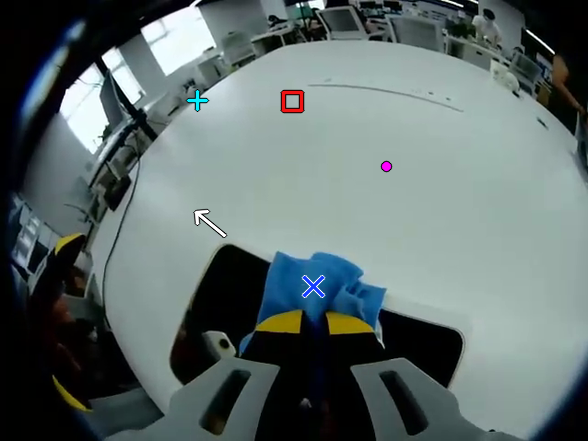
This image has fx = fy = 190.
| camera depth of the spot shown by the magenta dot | 17.6 cm |
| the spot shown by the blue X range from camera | 11.6 cm |
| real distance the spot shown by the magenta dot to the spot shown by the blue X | 14.1 cm |
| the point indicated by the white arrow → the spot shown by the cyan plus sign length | 55.1 cm |
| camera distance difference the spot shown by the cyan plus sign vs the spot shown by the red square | 22.7 cm |
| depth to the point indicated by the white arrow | 21.9 cm |
